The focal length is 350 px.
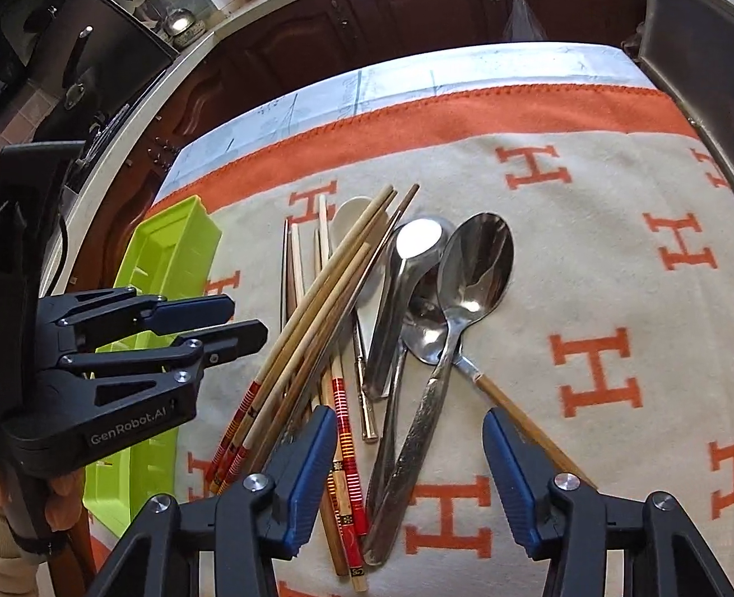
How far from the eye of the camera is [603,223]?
178 mm

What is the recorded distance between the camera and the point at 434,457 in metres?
0.164

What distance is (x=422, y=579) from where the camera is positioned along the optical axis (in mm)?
136

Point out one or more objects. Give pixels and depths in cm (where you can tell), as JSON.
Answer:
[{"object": "beige cloth", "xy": [645, 295], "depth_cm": 15.1}, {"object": "grey appliance", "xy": [729, 99]}, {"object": "chopsticks", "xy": [321, 310], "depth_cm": 20.7}, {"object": "spoons", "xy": [471, 273], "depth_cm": 18.3}, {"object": "metal spoon handles", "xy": [409, 452], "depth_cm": 16.7}]

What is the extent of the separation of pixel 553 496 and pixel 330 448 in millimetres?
68

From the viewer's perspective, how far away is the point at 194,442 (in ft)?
0.753

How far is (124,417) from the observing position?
0.299 ft

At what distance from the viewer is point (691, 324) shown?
131mm

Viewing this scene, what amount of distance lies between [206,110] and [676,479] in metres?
0.990

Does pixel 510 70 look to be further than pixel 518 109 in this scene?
Yes

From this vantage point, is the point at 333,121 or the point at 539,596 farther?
the point at 333,121

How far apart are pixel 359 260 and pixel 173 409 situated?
139 mm

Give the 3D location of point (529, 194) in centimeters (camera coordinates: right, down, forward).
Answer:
(10.7, -7.3, 20.8)

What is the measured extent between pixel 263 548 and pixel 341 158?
11.64 inches

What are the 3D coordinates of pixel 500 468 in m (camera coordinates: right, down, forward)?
(0.038, 0.050, 0.086)

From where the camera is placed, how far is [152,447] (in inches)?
8.49

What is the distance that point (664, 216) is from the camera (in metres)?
0.162

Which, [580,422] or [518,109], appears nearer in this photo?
[580,422]
